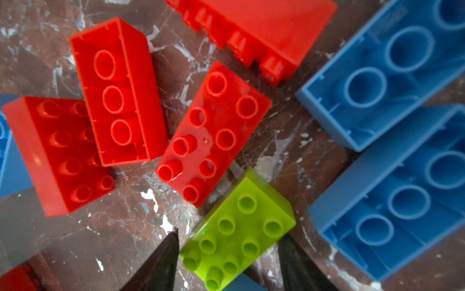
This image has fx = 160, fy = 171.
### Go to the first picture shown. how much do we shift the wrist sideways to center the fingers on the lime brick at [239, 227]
About 0.6 centimeters to the right, I think.

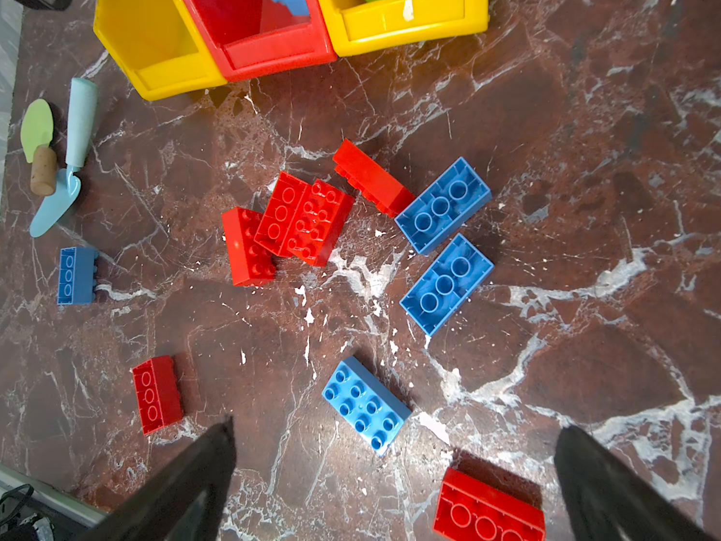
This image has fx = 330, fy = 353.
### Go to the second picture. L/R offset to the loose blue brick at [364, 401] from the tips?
That's 2.1 centimeters to the left.

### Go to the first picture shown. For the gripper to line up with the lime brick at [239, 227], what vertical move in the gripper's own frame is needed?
Estimate: 1.5 centimeters up.

